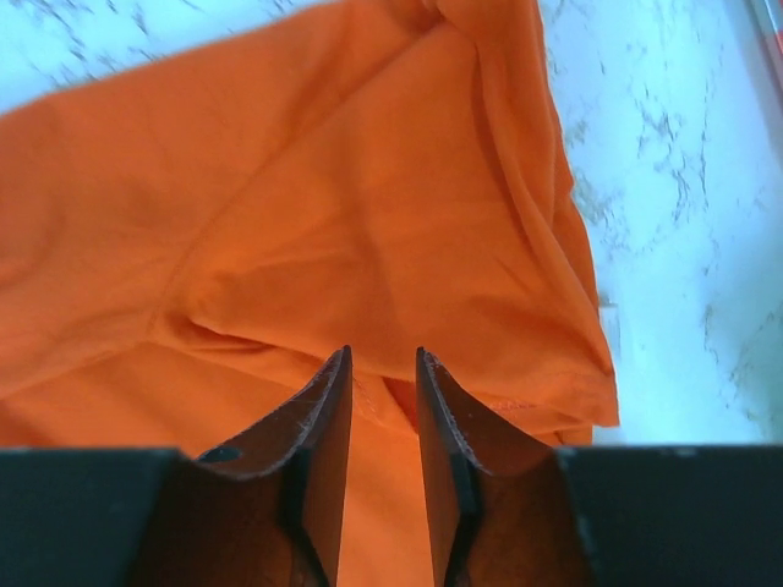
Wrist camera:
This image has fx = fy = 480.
Could you estimate how far the orange cloth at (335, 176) is from the camera in m? 0.175 meters
In the left-right direction, how far is the orange cloth from the fingers in m? 0.017 meters left
